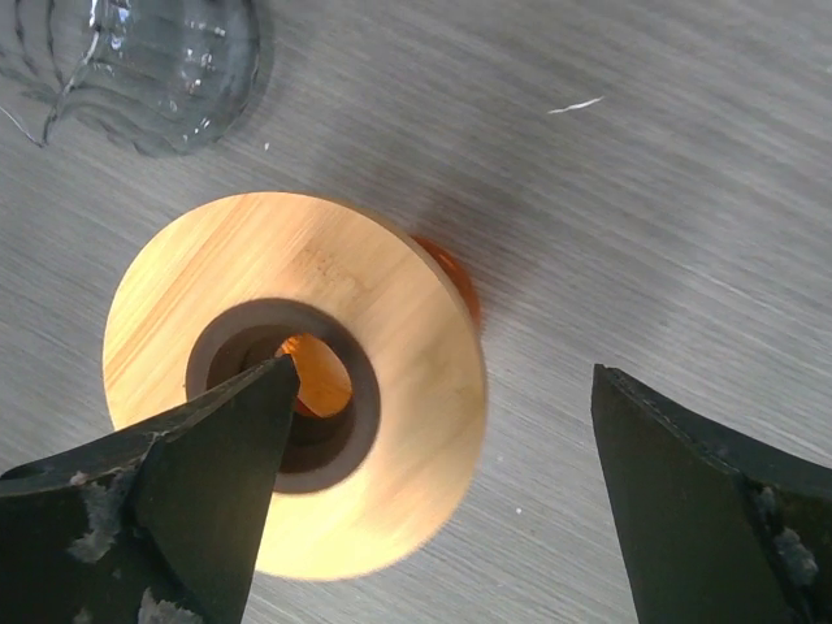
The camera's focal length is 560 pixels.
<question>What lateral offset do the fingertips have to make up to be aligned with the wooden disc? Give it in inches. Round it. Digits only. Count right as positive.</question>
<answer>-2</answer>
